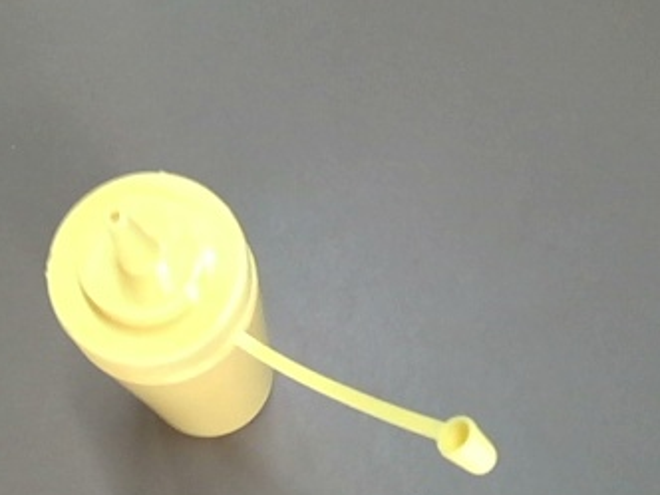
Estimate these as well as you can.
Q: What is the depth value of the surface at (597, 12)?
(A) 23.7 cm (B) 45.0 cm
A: B
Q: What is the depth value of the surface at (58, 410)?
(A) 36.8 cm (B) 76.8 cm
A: A
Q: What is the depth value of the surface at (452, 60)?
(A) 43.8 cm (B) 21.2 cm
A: A
